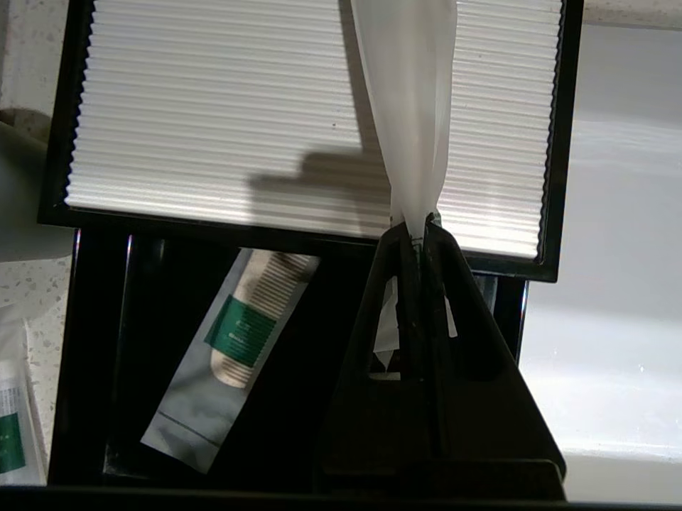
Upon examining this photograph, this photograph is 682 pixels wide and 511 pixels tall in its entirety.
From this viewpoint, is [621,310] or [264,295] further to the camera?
[621,310]

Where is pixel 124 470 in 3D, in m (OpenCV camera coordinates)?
(-0.113, 0.114, 0.250)

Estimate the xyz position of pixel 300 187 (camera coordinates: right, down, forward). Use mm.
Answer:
(-17, -29, 199)

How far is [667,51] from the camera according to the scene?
1.125 feet

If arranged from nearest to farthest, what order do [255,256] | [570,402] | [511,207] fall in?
[511,207] → [255,256] → [570,402]

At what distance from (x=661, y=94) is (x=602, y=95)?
47 mm

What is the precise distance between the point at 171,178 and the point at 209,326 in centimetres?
8.0

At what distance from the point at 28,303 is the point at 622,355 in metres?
0.443

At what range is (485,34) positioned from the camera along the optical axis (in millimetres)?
198

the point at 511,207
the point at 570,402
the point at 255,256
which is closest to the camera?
the point at 511,207

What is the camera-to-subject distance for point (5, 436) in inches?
10.03

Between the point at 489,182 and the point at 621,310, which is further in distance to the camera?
the point at 621,310

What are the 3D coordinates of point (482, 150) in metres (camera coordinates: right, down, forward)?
(0.060, -0.045, 0.194)

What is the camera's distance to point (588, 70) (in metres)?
0.355

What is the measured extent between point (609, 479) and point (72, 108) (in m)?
0.437

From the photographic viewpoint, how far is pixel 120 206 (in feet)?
0.664

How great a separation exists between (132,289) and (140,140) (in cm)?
8.4

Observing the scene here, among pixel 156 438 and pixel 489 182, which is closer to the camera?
pixel 489 182

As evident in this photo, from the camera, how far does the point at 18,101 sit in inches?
11.61

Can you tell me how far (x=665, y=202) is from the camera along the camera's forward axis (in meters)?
0.403

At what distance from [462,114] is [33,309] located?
0.254 meters

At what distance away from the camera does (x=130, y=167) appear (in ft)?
0.672

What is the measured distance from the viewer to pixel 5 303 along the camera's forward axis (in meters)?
0.274
